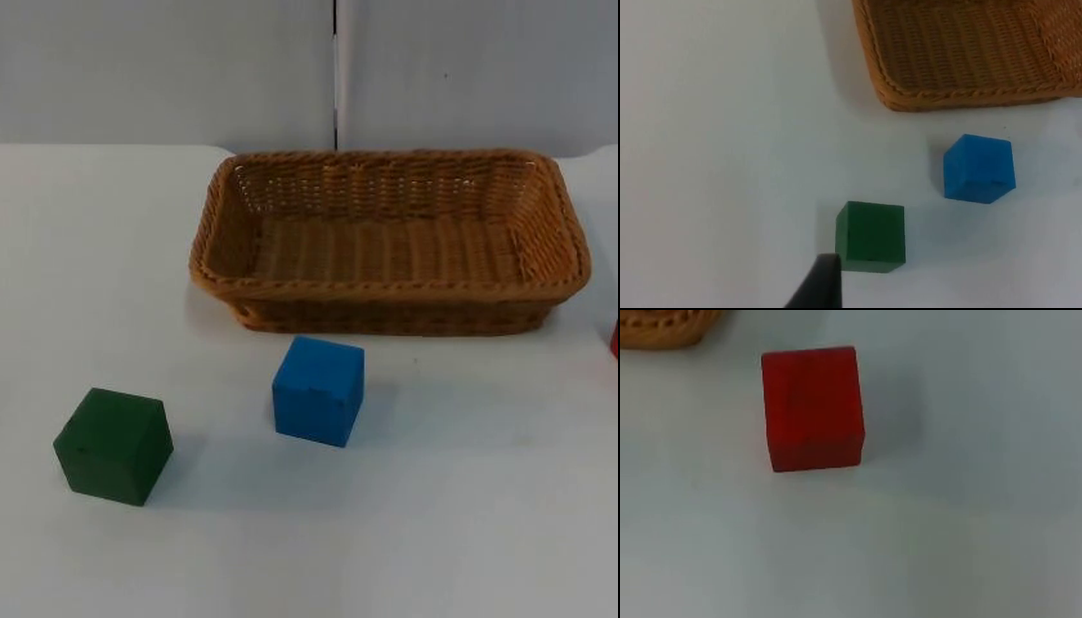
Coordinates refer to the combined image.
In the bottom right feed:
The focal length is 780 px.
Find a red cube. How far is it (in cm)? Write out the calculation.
Position in the image: (814, 408)
Endpoints: (809, 350), (818, 468)
Size in pixels = √((818 − 809)² + (468 − 350)²) = 118 px
Physical size ≈ 6.2 cm
Distance = focal length × physical size ÷ size in pixels = 780 × 6.2 ÷ 118 = 41.0 cm
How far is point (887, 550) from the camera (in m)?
0.41
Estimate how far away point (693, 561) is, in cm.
41.4
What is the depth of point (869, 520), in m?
0.42
